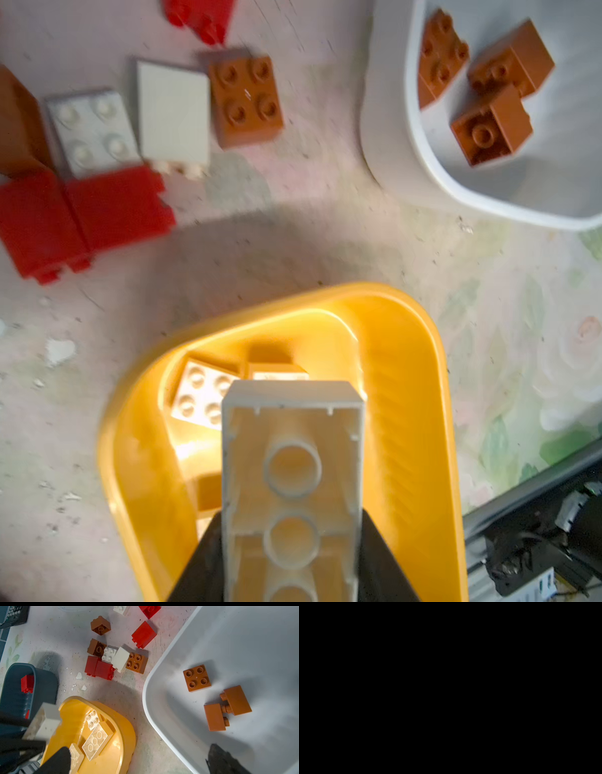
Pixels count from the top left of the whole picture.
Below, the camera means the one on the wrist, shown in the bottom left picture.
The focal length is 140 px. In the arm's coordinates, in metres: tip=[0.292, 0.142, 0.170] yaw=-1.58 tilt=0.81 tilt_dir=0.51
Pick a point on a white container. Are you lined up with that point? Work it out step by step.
White container: pixel (258, 628)
Spot straight below the gripper: (179, 723)
Gap right in the image ~ 0.120 m
Gap up in the image ~ 0.128 m
Image right, in the arm's axes = (cos(yaw), sin(yaw)) = (cos(-1.58), sin(-1.58)) = (-0.009, -1.000)
Image up, in the arm's axes = (-sin(yaw), cos(yaw)) = (1.000, -0.009)
Move = gap right * image right + gap up * image up = 0.120 * (-0.009, -1.000) + 0.128 * (1.000, -0.009) = (0.127, -0.121) m
New position = tip + move = (0.292, 0.142) + (0.127, -0.121) = (0.419, 0.021) m
Distance to move = sqrt(0.127**2 + (-0.121)**2) = 0.175 m
Lined up (within 0.02 m)? 0.175 >= 0.02, so no
